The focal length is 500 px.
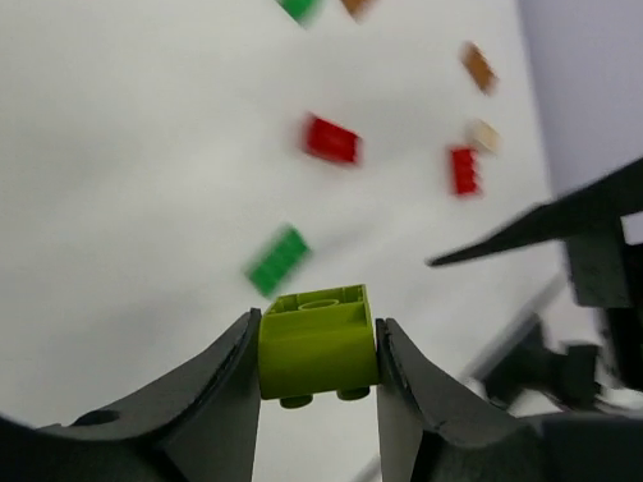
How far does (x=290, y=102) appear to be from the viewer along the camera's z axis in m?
0.465

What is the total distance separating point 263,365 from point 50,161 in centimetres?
26.7

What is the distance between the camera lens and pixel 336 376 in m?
0.132

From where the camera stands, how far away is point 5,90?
316 mm

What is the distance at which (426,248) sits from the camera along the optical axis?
0.590 meters

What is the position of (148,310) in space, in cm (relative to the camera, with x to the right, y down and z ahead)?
(-12.5, 5.1, 36.6)

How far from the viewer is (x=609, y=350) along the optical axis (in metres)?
0.251

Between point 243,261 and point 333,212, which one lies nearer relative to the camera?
point 243,261

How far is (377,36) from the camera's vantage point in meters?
0.549

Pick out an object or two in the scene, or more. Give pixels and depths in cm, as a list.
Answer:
- yellow-green lego (315, 343): 13.2 cm

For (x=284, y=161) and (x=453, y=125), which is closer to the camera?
(x=284, y=161)

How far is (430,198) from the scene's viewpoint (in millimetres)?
600

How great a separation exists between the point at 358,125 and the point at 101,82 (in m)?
0.254

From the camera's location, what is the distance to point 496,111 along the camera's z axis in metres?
0.715

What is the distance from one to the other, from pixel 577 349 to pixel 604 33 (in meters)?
0.469

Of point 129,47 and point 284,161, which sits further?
point 284,161

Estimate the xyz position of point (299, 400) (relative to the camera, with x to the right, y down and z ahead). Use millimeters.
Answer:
(-6, 45, 139)

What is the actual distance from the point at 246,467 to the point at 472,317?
57.8 centimetres
